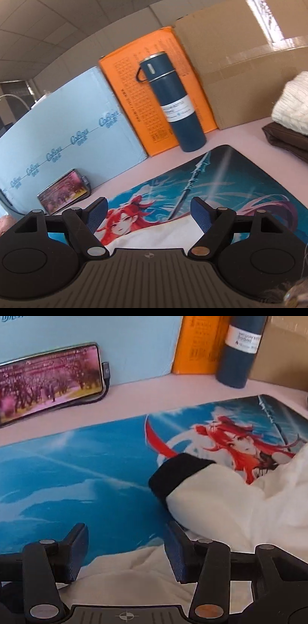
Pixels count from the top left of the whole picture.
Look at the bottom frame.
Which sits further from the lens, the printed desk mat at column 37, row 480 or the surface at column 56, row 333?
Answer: surface at column 56, row 333
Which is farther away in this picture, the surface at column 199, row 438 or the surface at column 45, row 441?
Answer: surface at column 199, row 438
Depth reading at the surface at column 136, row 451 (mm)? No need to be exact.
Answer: 308
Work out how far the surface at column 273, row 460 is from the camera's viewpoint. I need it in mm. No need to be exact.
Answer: 346
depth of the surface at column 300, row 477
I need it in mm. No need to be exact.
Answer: 300
